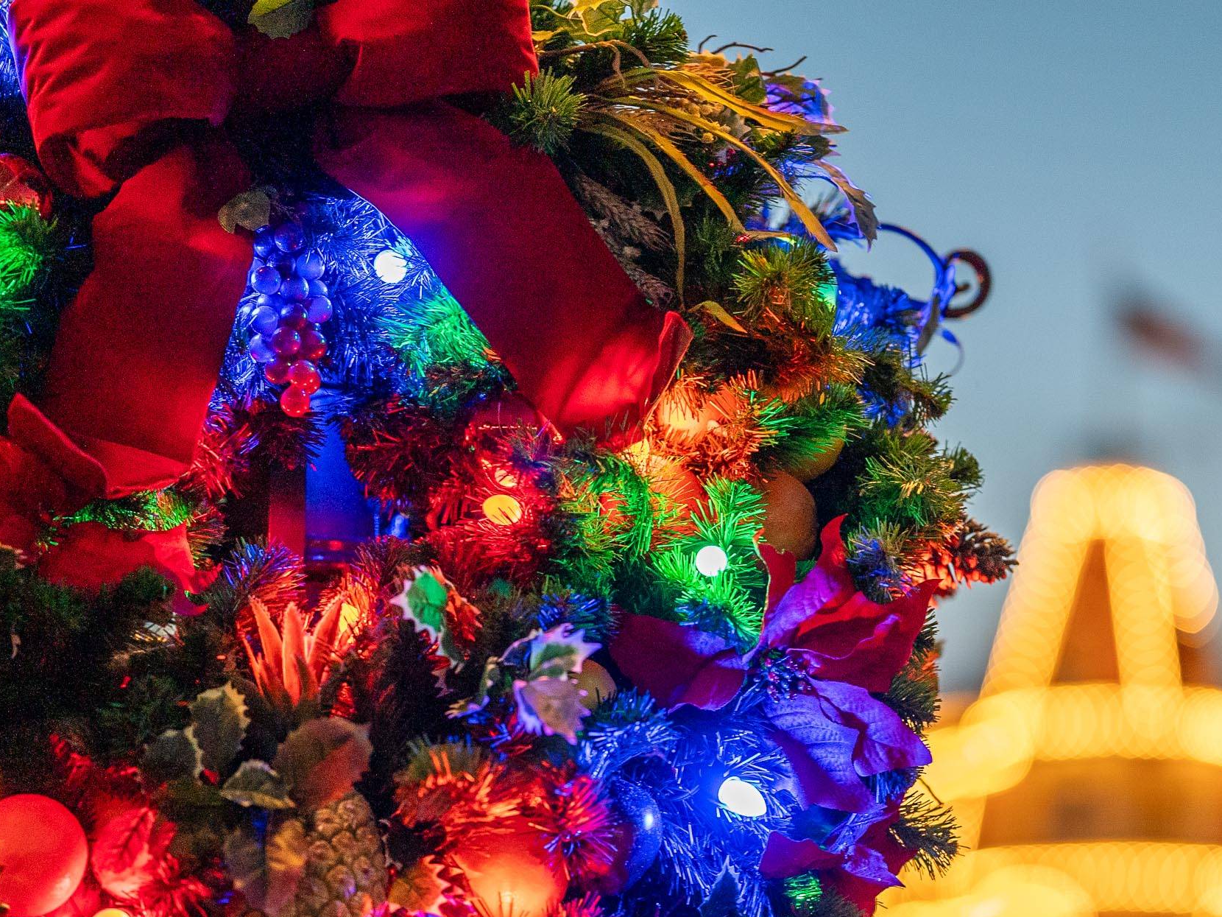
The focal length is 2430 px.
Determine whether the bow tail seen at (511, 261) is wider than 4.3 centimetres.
yes
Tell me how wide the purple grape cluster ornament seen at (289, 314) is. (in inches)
around 2.1 inches
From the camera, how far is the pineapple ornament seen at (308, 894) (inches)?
around 54.0 inches
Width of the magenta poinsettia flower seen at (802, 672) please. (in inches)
around 8.0 inches
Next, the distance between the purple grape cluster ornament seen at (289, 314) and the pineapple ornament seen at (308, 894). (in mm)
around 396 millimetres
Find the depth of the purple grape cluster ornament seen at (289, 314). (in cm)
around 155.3 centimetres
